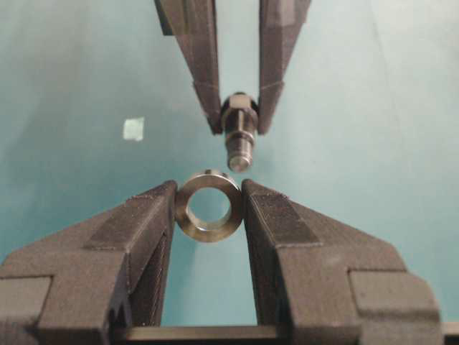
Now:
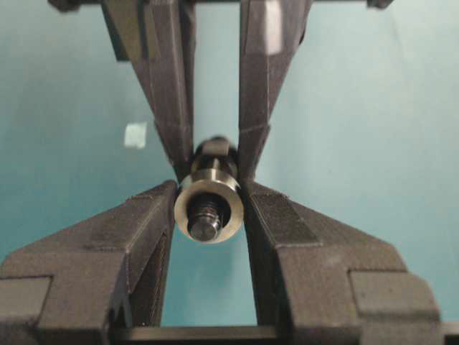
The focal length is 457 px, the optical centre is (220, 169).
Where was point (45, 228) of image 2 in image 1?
[56, 208]
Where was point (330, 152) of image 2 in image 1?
[318, 141]
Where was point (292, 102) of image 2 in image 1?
[282, 96]
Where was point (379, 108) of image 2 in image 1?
[364, 102]
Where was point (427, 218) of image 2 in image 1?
[407, 201]
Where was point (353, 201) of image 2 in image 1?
[339, 185]
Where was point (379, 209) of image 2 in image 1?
[363, 192]
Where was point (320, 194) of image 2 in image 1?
[308, 178]
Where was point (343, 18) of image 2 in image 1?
[330, 19]
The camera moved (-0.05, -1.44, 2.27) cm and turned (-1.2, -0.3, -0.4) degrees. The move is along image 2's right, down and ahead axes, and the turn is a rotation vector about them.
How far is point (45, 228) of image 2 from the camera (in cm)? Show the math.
In image 1: (56, 208)
Lens distortion: small
Without the rotation = (56, 208) rotated by (1.2, 0.3, 0.4) degrees = (59, 197)
Shift in y = 197 − 228 = -31 px
Pixels from centre = 197 − 169 = 28 px
Depth = (focal length × move down − pixels from centre × move ahead) ÷ shift = (457 × (-1.44) − 28 × 2.27) ÷ (-31) = (-658.08 − 63.56) ÷ (-31) = -721.64 ÷ (-31) = 23.3 cm
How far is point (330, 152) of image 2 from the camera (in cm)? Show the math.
In image 1: (318, 141)
Lens distortion: small
Without the rotation = (318, 141) rotated by (1.2, 0.3, 0.4) degrees = (321, 132)
Shift in y = 132 − 152 = -20 px
Pixels from centre = 132 − 169 = -37 px
Depth = (focal length × move down − pixels from centre × move ahead) ÷ shift = (457 × (-1.44) − (-37) × 2.27) ÷ (-20) = (-658.08 − (-83.99)) ÷ (-20) = -574.09 ÷ (-20) = 28.7 cm
